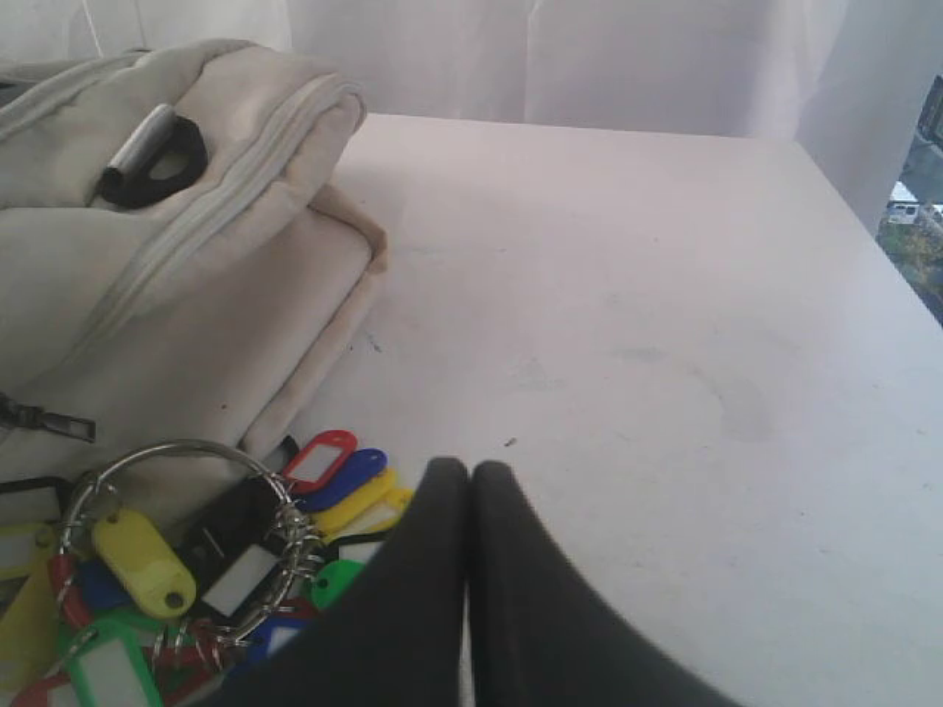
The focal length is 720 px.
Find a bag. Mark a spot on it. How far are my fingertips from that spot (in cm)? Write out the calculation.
Where the fingertips would meet: at (466, 517), depth ≈ 12.0 cm
Bag: at (187, 315), depth ≈ 33.5 cm
Ahead = object depth − fingertip depth = 33.5 − 12.0 = 21.5 cm
Right of the fingertips ≈ -12.9 cm
Down from the fingertips ≈ -3.6 cm
Distance = √(ahead² + right² + down²) = √(21.5² + (-12.9)² + (-3.6)²) = 25.3 cm
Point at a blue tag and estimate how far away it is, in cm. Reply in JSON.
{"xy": [364, 463], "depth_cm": 32.8}
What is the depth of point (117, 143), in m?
0.284
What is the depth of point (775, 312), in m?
0.450
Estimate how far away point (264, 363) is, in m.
0.345
